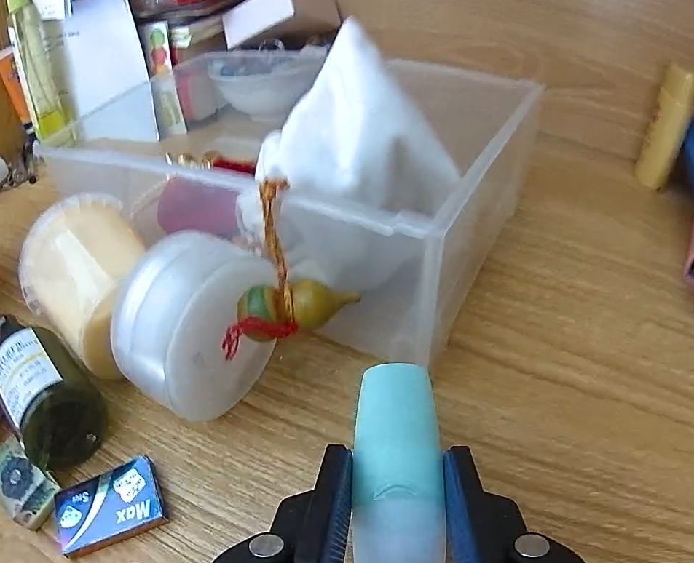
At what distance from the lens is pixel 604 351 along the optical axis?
0.176 m

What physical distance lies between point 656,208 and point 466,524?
0.950 ft

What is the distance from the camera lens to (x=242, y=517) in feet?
0.443

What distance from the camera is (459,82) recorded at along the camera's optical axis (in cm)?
23.7

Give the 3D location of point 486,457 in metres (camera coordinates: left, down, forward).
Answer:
(-0.050, 0.062, 0.146)

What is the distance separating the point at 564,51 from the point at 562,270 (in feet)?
0.657

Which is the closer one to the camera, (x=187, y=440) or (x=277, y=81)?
(x=187, y=440)

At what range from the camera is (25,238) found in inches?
11.10

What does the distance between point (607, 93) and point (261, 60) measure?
263 millimetres

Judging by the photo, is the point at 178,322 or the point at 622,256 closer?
the point at 178,322

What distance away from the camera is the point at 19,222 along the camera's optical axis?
301mm

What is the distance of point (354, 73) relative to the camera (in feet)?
0.540

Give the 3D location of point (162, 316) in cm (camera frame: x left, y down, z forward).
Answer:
(5.6, 0.9, 12.8)

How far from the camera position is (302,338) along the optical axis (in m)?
0.193

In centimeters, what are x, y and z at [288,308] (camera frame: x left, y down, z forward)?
(1.9, 0.8, 14.6)

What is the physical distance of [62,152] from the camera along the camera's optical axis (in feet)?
0.669

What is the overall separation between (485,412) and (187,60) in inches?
13.63

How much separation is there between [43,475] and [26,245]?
9.9cm

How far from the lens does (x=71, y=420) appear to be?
142 mm

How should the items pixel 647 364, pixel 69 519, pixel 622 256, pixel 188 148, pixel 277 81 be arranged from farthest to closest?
pixel 188 148 > pixel 277 81 > pixel 622 256 > pixel 647 364 > pixel 69 519

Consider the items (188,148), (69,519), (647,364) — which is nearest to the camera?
(69,519)

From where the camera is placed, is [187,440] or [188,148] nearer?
[187,440]

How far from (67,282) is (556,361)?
20.6 cm
